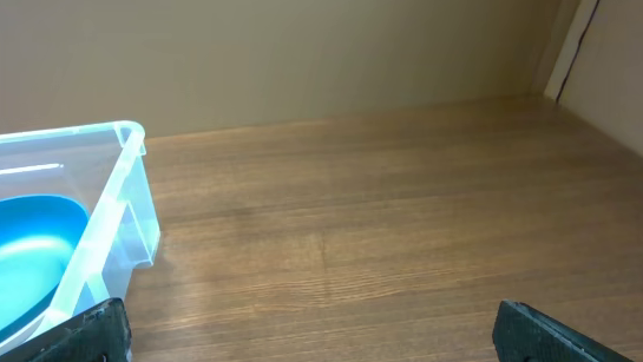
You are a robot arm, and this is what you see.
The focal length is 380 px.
<question>Side of the container at 77,163 with respect to the end effector: left or right?</question>
<answer>Left</answer>
